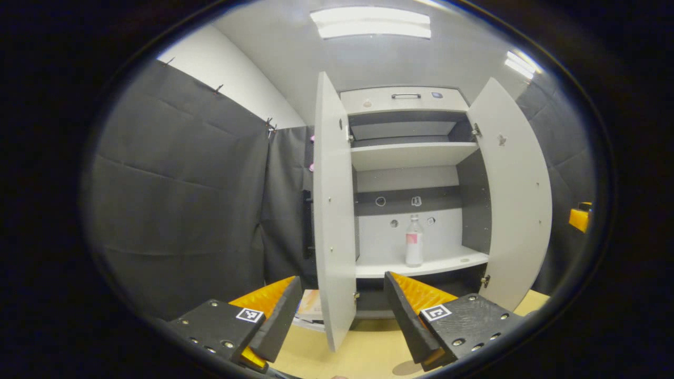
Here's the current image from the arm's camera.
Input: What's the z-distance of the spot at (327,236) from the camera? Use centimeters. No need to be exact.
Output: I'd say 29 centimeters.
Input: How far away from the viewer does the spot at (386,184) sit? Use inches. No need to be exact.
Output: 31 inches or so.
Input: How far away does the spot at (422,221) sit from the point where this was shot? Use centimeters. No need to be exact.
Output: The camera is 70 centimeters from the spot at (422,221).
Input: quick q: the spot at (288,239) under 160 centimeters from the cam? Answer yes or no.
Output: Yes.
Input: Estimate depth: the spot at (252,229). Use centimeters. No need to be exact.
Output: The camera is 96 centimeters from the spot at (252,229).
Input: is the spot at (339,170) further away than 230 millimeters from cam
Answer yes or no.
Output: Yes.
